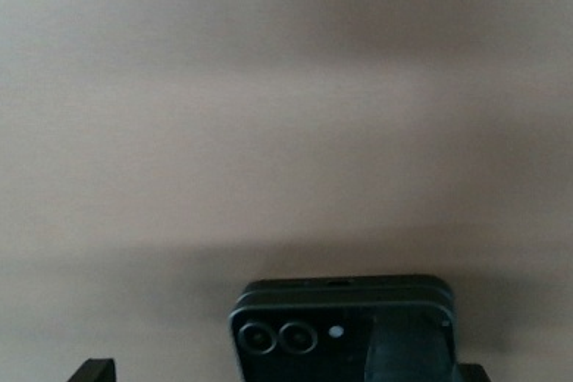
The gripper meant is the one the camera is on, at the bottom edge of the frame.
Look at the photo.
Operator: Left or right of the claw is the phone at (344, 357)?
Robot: For the phone at (344, 357), it's right.
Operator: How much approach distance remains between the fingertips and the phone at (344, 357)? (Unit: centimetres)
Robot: Around 1.4 centimetres forward.
